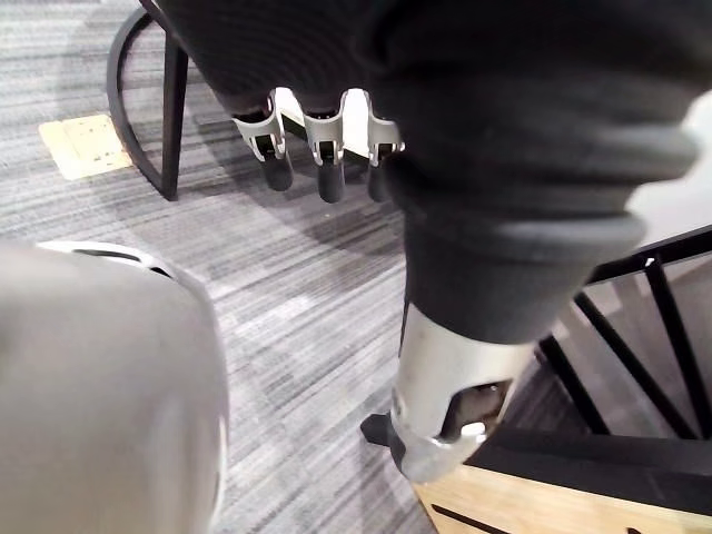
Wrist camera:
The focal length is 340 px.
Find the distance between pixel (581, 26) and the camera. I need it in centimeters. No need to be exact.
4
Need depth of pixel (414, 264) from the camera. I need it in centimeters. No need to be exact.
7
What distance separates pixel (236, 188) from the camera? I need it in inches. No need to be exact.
27
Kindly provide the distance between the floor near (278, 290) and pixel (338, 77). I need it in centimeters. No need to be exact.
61
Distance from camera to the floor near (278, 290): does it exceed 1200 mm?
No
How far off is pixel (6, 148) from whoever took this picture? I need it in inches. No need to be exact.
21
